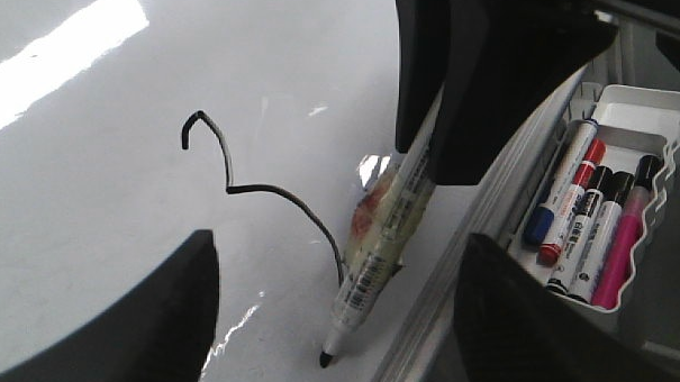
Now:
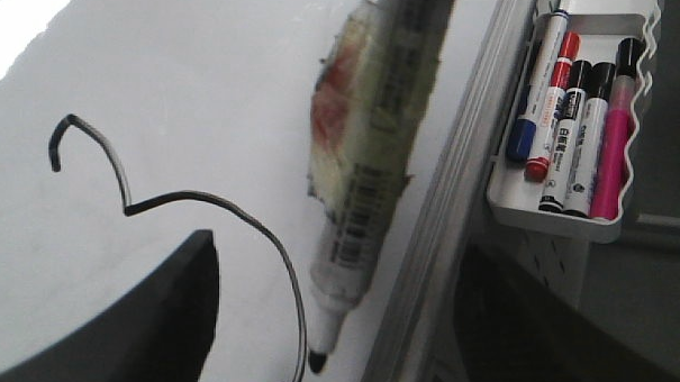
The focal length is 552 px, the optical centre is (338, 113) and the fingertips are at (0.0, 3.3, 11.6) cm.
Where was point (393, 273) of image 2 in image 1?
[417, 290]
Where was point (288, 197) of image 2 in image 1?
[341, 208]
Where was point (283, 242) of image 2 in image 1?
[336, 241]
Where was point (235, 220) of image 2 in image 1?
[303, 216]
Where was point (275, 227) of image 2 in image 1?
[331, 229]
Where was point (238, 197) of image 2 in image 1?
[308, 199]
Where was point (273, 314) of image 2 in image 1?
[321, 296]
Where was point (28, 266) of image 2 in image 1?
[154, 212]
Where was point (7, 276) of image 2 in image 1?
[139, 216]
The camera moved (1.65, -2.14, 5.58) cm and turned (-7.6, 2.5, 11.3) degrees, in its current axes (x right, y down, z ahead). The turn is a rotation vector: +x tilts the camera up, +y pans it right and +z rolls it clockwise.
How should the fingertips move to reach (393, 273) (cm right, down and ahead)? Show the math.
Same point in image 1: (417, 290)
Lens distortion: small
Without the rotation = (417, 290) rotated by (7.6, -2.5, -11.3) degrees = (415, 196)
Shift in y = 196 - 273 = -77 px
Pixels from centre = 196 - 113 = 83 px
Depth = (focal length · move down - pixels from centre · move ahead) / shift = (552 · (-2.14) - 83 · 5.58) / (-77) = (-1181.28 - 463.14) / (-77) = -1644.42 / (-77) = 21.4 cm
Right of the camera = (x - centre x) · depth / focal length = (393 - 338) · 21.4 / 552 = 2.1 cm
Down from the camera = (y - centre y) · depth / focal length = (273 - 113) · 21.4 / 552 = 6.2 cm
Offset = (right, down, depth) - fingertips = (2.1, 6.2, 21.4) - (0.0, 3.3, 11.6) = (2.1, 2.9, 9.8) cm
Would closing now pinch that exact spot? no
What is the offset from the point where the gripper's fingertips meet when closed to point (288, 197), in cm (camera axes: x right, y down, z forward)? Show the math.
Same point in image 1: (341, 208)
Lens distortion: small
Without the rotation = (341, 208) rotated by (7.6, -2.5, -11.3) degrees = (328, 134)
Shift in y = 134 - 197 = -63 px
Pixels from centre = 134 - 113 = 21 px
Depth = (focal length · move down - pixels from centre · move ahead) / shift = (552 · (-2.14) - 21 · 5.58) / (-63) = (-1181.28 - 117.18) / (-63) = -1298.46 / (-63) = 20.6 cm
Right of the camera = (x - centre x) · depth / focal length = (288 - 338) · 20.6 / 552 = -1.9 cm
Down from the camera = (y - centre y) · depth / focal length = (197 - 113) · 20.6 / 552 = 3.1 cm
Offset = (right, down, depth) - fingertips = (-1.9, 3.1, 20.6) - (0.0, 3.3, 11.6) = (-1.9, -0.2, 9.0) cm
Would closing now pinch that exact spot? no
